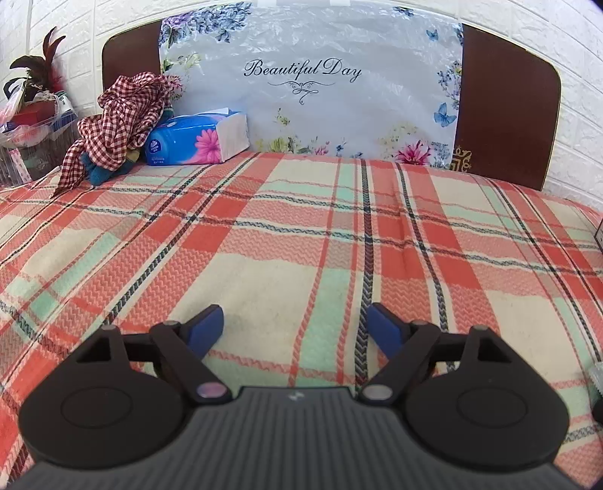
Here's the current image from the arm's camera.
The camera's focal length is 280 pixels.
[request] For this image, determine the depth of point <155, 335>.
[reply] 83 mm from the camera.
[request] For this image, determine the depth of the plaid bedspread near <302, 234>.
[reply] 221 mm from the camera.
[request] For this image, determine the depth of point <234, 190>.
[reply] 282 mm from the camera.
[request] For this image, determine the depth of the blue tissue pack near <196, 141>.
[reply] 338 mm from the camera.
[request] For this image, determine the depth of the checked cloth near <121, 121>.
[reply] 294 mm from the camera.
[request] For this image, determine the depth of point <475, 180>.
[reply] 335 mm from the camera.
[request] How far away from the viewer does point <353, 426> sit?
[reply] Depth: 48 mm.
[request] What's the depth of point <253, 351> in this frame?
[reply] Estimated at 135 mm.
